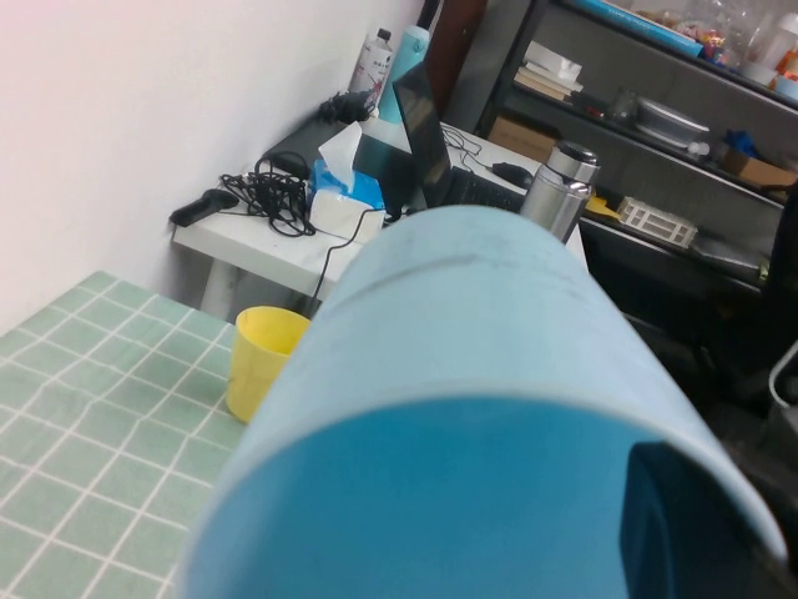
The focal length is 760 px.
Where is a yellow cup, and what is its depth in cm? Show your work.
Location: (264, 356)
Opposite edges: (225, 398), (280, 309)
Size in the image = √((280 - 225)² + (398 - 309)²) = 105 px
True size ≈ 9.1 cm
Depth = focal length · true size / size in the image = 760 · 9.1 / 105 = 65.9 cm
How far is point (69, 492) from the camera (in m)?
0.519
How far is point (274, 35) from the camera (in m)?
1.081
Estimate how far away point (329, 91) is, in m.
1.594
